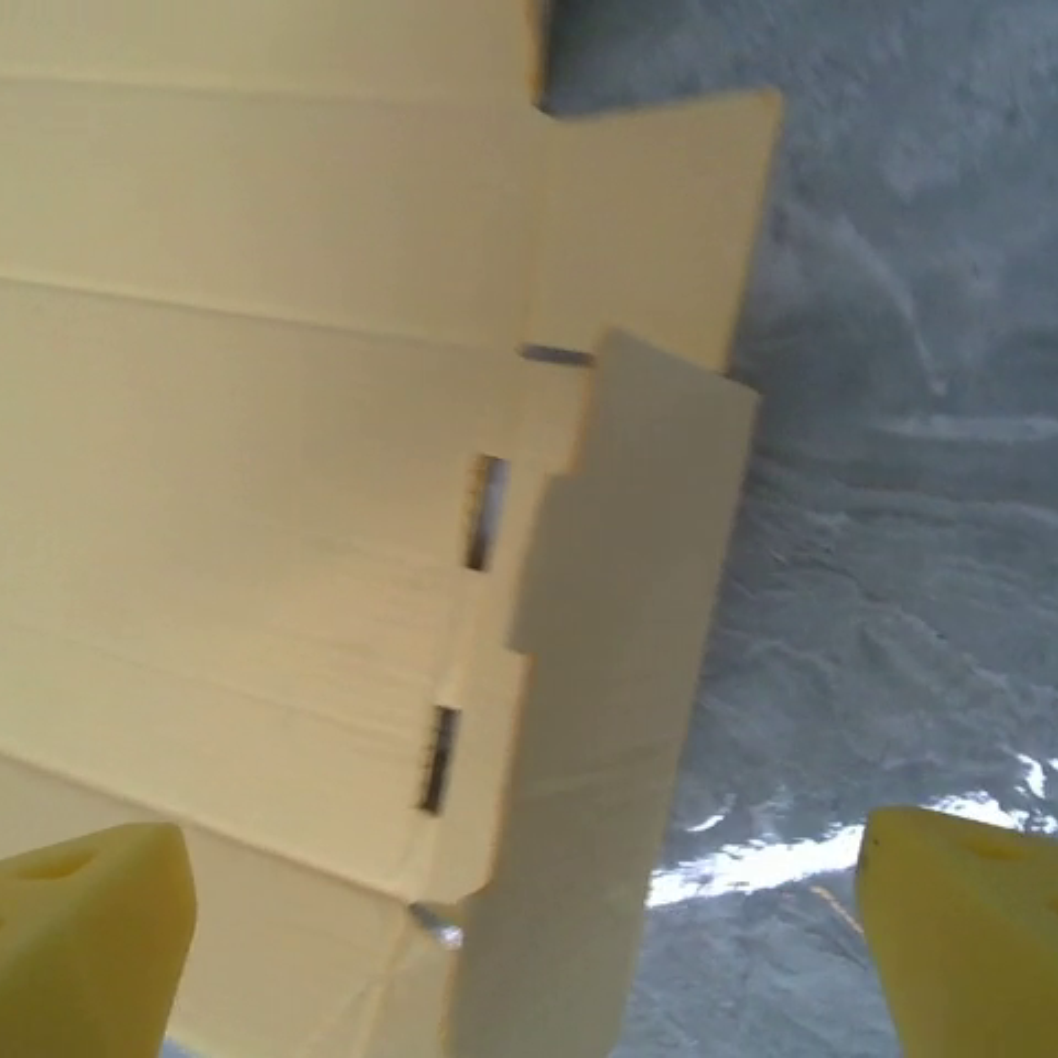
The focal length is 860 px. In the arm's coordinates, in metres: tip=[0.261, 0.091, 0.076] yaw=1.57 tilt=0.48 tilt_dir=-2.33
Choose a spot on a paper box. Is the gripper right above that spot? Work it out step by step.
Paper box: at (181, 439)
Where the gripper would land: (646, 689)
Error right in the picture ~ -0.094 m
Error up in the picture ~ 0.045 m
Picture right, in the arm's axes = (cos(yaw), sin(yaw)) = (cos(1.57), sin(1.57)) = (0.001, 1.000)
Picture up, in the arm's axes = (-sin(yaw), cos(yaw)) = (-1.000, 0.001)
Move = error right * picture right + error up * picture up = -0.094 * (0.001, 1.000) + 0.045 * (-1.000, 0.001) = (-0.045, -0.094) m
New position = tip + move = (0.261, 0.091) + (-0.045, -0.094) = (0.216, -0.003) m
Distance to move = sqrt((-0.045)**2 + (-0.094)**2) = 0.104 m
Lined up (within 0.02 m)? 0.104 >= 0.02, so no
